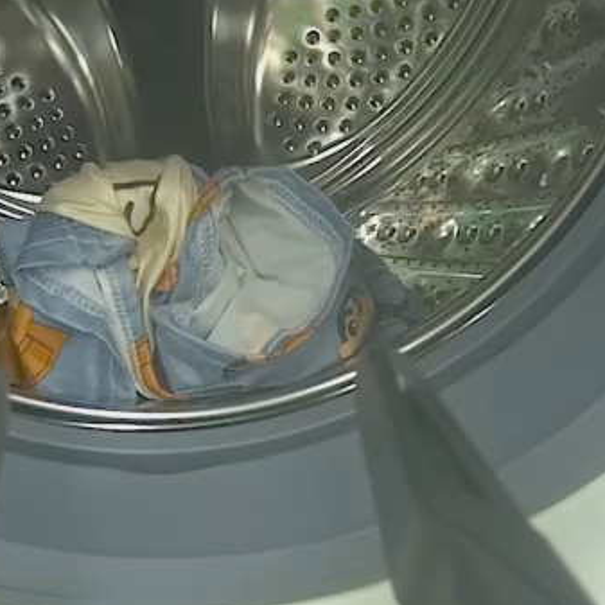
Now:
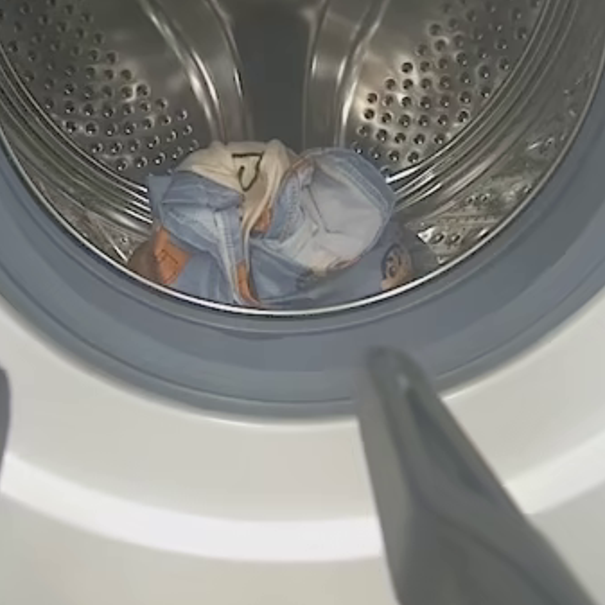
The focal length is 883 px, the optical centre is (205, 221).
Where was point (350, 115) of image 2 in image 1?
[266, 80]
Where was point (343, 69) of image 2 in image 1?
[253, 23]
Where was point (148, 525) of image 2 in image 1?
out of view
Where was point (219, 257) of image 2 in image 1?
[109, 335]
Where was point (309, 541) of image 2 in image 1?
out of view
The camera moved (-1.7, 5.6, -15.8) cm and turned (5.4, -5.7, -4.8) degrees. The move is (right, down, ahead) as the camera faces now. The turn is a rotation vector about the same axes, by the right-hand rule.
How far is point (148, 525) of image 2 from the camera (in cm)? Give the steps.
Match in image 1: out of view, so can't triangulate
Estimated depth ≈ 44.4 cm
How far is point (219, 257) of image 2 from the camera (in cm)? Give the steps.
Match in image 1: (109, 335)
Lens distortion: small
Without the rotation = (109, 335) rotated by (-5.4, 5.7, 4.8) degrees = (184, 415)
Shift in y = 415 − 257 = 158 px
Pixels from centre = 415 − 221 = 194 px
Depth = (focal length × move down − pixels from centre × move ahead) ÷ shift = (883 × 5.6 − 194 × (-15.8)) ÷ 158 = (4944.8 − (-3065.2)) ÷ 158 = 8010 ÷ 158 = 50.7 cm
